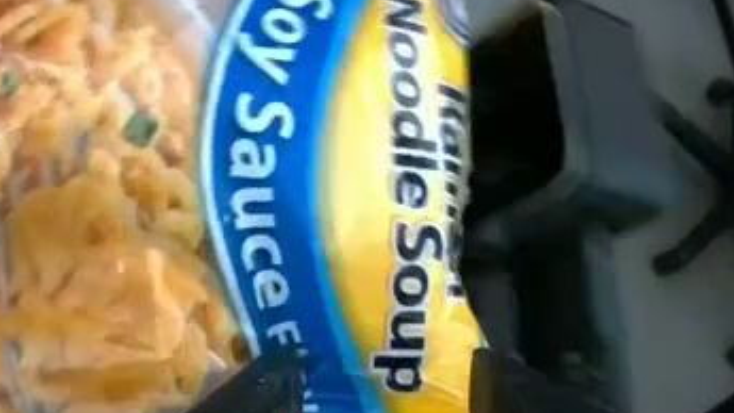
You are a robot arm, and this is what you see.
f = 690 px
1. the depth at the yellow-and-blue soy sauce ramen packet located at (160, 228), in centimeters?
roughly 11 centimeters
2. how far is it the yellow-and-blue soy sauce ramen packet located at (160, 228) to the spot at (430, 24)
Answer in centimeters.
roughly 6 centimeters
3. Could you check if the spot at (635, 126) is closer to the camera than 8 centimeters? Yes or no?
no
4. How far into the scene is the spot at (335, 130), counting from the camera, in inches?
roughly 5 inches
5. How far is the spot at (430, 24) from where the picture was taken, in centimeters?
roughly 13 centimeters
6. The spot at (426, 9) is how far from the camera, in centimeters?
roughly 13 centimeters
